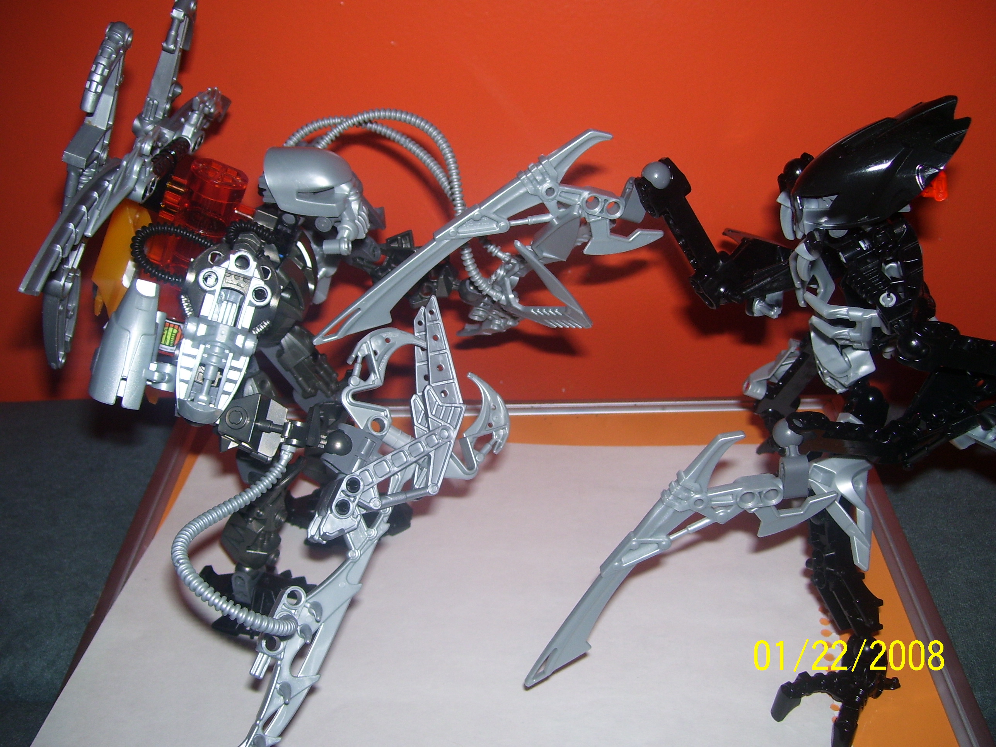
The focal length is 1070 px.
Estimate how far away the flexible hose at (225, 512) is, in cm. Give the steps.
Edges: (284, 443), (285, 636)
Real size ≈ 6.4 cm
Size in pixels = √((285 − 284)² + (636 − 443)²) = 193 px
Distance from the camera = focal length × real size ÷ size in pixels = 1070 × 6.4 ÷ 193 = 35.5 cm
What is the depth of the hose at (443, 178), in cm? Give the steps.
Edges: (289, 138), (502, 298)
Real size ≈ 12.0 cm
Size in pixels = √((502 − 289)² + (298 − 138)²) = 266 px
Distance from the camera = focal length × real size ÷ size in pixels = 1070 × 12.0 ÷ 266 = 48.3 cm
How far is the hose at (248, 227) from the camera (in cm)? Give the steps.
Edges: (223, 239), (276, 235)
Real size ≈ 2.2 cm
Size in pixels = √((276 − 223)² + (239 − 235)²) = 53 px
Distance from the camera = focal length × real size ÷ size in pixels = 1070 × 2.2 ÷ 53 = 44.4 cm
